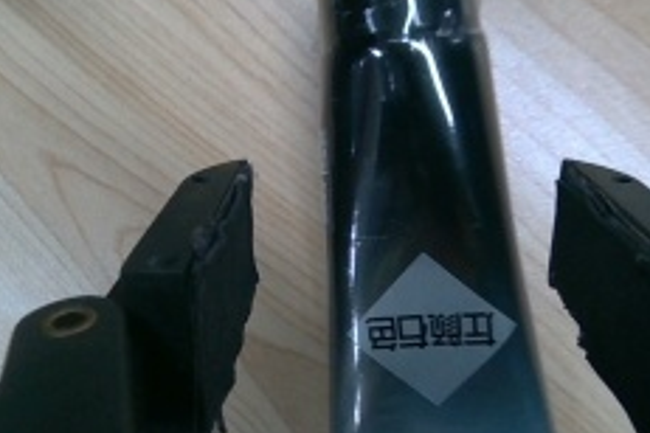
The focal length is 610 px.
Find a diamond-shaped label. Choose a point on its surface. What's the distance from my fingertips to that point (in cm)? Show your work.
Where the fingertips would meet: pixel (399, 206), depth ≈ 11.2 cm
Diamond-shaped label: pixel (431, 330), depth ≈ 12.5 cm
Forward = object depth - fingertip depth = 12.5 - 11.2 = 1.3 cm
Right of the fingertips ≈ 0.8 cm
Down from the fingertips ≈ 2.6 cm
Total distance = √(forward² + right² + down²) = √(1.3² + 0.8² + 2.6²) = 3.0 cm
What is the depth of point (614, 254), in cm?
8.2
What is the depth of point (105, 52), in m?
0.174
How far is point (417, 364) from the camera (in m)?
0.124
